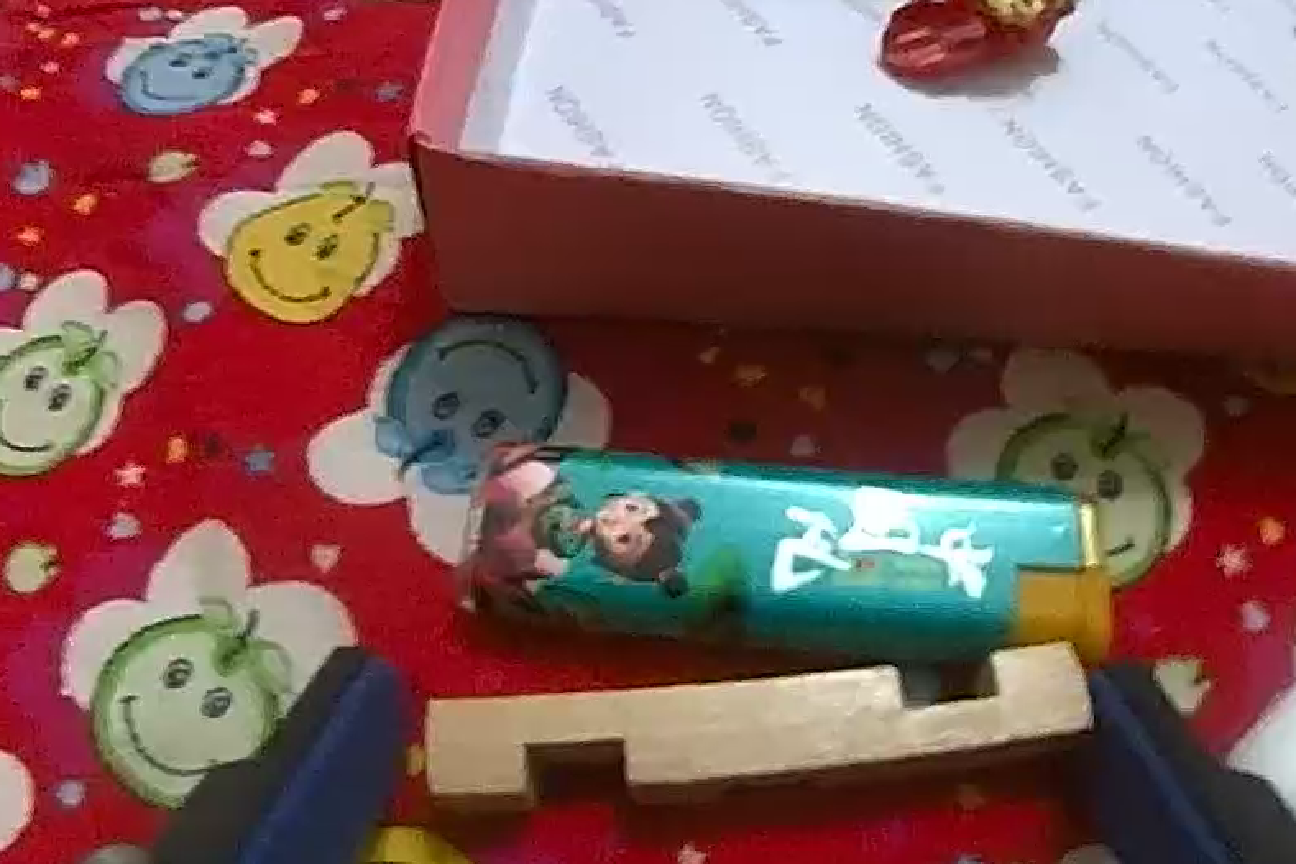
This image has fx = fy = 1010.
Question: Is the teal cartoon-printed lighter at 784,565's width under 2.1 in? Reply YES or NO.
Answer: YES

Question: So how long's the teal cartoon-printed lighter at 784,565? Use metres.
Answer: I'd say 0.078 m.

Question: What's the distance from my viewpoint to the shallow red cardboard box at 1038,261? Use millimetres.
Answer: Roughly 123 mm.

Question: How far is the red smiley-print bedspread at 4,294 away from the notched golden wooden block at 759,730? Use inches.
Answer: 5.7 in

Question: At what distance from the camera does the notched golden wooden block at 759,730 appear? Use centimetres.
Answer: 10.7 cm or so.

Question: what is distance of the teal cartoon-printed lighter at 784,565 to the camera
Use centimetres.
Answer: I'd estimate 11.7 cm.

